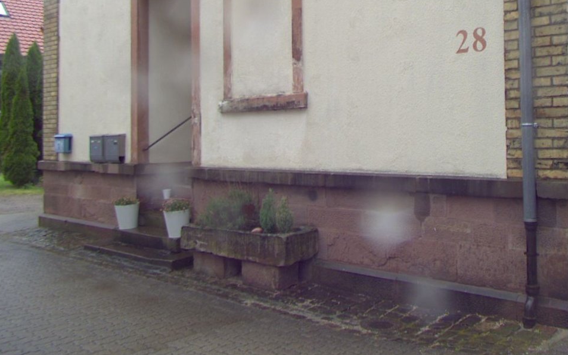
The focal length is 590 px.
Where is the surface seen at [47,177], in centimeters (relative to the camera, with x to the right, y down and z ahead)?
(-421, -1, 1086)

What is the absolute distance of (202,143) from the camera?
7.82m

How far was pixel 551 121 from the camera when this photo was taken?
4654 millimetres

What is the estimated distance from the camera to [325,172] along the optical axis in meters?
6.22

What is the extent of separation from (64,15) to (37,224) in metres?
3.65

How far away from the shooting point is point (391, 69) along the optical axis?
574 centimetres

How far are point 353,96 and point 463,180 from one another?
150cm

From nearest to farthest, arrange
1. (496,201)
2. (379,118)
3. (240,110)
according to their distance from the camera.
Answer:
(496,201) < (379,118) < (240,110)

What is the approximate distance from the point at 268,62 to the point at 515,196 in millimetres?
3280

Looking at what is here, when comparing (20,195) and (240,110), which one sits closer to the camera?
(240,110)

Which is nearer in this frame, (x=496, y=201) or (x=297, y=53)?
(x=496, y=201)

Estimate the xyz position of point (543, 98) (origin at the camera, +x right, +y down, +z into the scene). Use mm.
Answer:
(2110, -612, 4661)

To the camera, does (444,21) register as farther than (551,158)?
Yes

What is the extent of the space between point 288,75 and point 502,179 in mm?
2766

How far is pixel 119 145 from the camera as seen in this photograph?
352 inches

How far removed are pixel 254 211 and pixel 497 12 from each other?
11.4ft

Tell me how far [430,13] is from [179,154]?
5167 mm

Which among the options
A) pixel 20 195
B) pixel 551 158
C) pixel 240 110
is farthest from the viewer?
pixel 20 195

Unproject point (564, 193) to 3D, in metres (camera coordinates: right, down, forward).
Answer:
(2.19, 0.12, 4.55)

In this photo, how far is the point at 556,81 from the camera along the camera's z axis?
4.55 metres

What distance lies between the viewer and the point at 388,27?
5724mm

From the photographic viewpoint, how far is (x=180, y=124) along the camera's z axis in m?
9.34

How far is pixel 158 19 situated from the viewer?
904 centimetres
